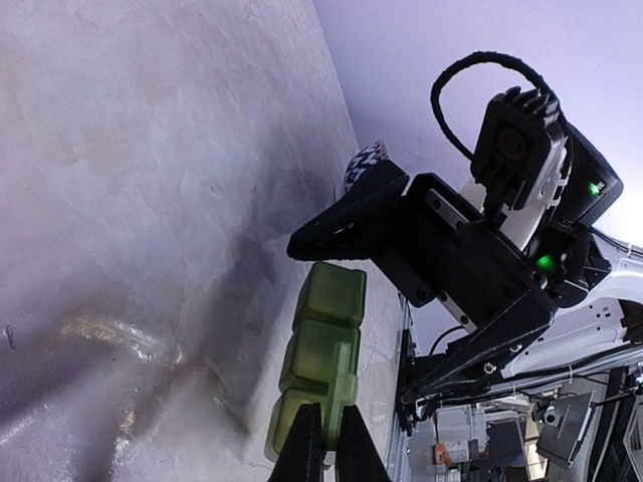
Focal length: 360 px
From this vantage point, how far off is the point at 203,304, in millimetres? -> 132 millimetres
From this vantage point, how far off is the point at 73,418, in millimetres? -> 67 millimetres
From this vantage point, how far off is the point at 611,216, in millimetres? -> 550 millimetres
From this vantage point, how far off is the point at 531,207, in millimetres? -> 166 millimetres
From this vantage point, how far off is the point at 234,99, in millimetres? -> 190 millimetres
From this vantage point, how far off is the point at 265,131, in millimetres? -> 223 millimetres
